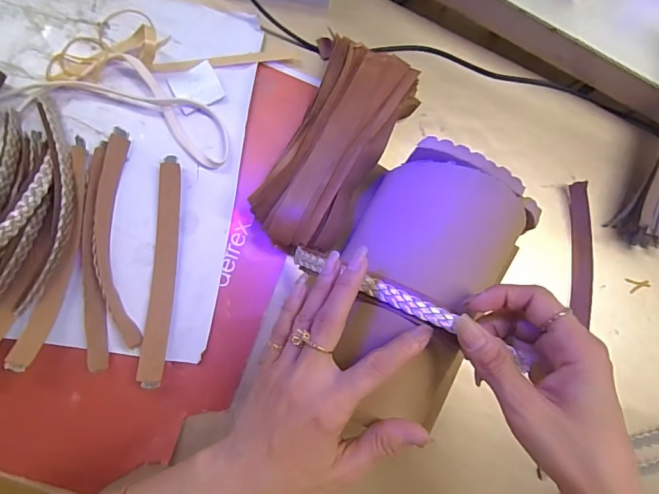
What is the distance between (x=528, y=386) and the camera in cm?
23.5

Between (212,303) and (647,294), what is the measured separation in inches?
16.85

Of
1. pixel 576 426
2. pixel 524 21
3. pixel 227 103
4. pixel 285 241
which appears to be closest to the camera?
pixel 576 426

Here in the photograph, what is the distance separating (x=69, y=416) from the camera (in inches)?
13.36

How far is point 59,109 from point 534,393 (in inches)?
16.40

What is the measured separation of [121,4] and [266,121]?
164 mm

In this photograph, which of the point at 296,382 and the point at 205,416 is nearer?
the point at 296,382

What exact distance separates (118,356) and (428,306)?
255mm

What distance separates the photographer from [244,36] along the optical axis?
38.8 cm

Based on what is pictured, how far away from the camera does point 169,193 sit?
1.168 feet

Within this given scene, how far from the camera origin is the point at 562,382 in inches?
9.05

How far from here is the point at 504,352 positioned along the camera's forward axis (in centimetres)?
24.3

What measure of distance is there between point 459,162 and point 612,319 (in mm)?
262

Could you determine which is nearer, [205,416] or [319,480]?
[319,480]

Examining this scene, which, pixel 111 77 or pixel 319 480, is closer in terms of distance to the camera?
pixel 319 480

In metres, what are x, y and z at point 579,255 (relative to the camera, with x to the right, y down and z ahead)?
(0.246, 0.009, 0.420)

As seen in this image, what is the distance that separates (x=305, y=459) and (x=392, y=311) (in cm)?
10.4

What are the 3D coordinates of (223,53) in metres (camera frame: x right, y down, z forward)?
(-0.098, -0.178, 0.384)

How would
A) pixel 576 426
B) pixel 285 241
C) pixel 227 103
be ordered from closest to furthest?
pixel 576 426, pixel 285 241, pixel 227 103

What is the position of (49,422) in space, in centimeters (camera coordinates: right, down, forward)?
(-23.0, 14.5, 33.7)

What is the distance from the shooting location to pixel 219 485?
0.243 meters

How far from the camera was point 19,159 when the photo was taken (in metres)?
0.334

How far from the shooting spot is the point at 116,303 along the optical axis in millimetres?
343
